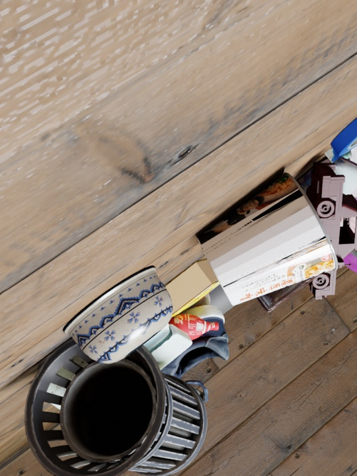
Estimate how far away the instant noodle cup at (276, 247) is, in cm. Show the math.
Edges: (214, 272), (319, 218)
True span ≈ 13.2 cm
Span in pixels = √((319 - 214)² + (272 - 218)²) = 118 px
Focal length ≈ 610 px
Distance = focal length × true span / span in pixels = 610 × 13.2 / 118 = 68.2 cm
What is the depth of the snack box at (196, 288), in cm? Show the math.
Edges: (172, 315), (218, 281)
True span ≈ 8.8 cm
Span in pixels = √((218 - 172)² + (315 - 281)²) = 57 px
Distance = focal length × true span / span in pixels = 610 × 8.8 / 57 = 94.2 cm
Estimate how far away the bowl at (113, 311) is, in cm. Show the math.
Edges: (80, 349), (165, 286)
True span ≈ 11.2 cm
Span in pixels = √((165 - 80)² + (349 - 286)²) = 106 px
Distance = focal length × true span / span in pixels = 610 × 11.2 / 106 = 64.5 cm
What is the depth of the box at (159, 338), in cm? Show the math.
Edges: (47, 390), (192, 342)
True span ≈ 21.8 cm
Span in pixels = √((192 - 47)² + (390 - 342)²) = 153 px
Distance = focal length × true span / span in pixels = 610 × 21.8 / 153 = 86.9 cm
